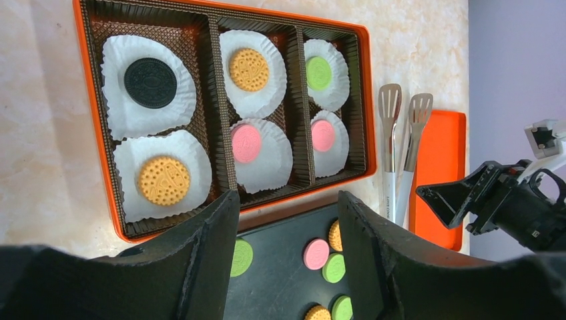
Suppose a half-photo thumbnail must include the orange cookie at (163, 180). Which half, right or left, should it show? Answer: left
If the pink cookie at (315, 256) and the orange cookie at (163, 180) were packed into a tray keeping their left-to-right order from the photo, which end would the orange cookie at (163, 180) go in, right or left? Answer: left
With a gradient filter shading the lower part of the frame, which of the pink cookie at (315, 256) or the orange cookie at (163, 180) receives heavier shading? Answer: the pink cookie
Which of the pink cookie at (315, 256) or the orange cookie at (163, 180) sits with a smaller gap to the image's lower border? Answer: the pink cookie
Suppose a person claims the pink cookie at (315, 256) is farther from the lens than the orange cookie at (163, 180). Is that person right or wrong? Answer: right
